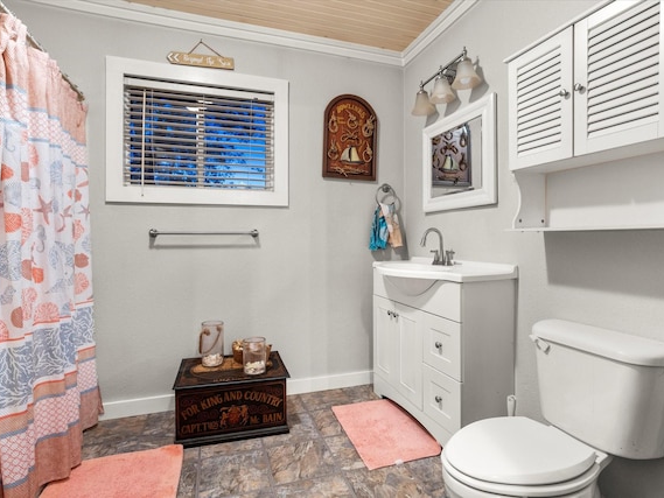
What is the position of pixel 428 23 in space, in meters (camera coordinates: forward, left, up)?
(2.50, -0.63, 1.46)

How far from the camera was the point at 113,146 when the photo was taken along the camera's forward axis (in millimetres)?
2356

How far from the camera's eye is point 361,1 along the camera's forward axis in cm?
225

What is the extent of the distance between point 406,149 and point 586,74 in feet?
5.48

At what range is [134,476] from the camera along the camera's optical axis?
5.89ft

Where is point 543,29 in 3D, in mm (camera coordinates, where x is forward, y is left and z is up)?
(1726, -954, 989)

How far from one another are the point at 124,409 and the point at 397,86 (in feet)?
9.46

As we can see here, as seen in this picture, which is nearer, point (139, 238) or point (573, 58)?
point (573, 58)

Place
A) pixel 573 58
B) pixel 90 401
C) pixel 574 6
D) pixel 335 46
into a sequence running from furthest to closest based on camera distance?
pixel 335 46 > pixel 90 401 > pixel 574 6 > pixel 573 58

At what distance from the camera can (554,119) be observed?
1.41 meters

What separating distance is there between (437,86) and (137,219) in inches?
77.7

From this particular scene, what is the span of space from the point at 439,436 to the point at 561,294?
91 cm

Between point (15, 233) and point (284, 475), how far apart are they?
1.49 meters

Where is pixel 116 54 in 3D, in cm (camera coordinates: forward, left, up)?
(236, 129, 117)

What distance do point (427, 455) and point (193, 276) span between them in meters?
1.71

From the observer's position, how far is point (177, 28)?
8.03ft

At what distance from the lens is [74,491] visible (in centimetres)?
170

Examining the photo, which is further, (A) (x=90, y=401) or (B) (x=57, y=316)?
(A) (x=90, y=401)

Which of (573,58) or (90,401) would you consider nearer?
(573,58)

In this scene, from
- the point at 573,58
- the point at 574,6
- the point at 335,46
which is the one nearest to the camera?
the point at 573,58

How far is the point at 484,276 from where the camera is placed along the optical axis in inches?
70.0

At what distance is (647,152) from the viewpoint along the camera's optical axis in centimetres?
126

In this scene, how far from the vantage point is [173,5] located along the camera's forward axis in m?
2.35
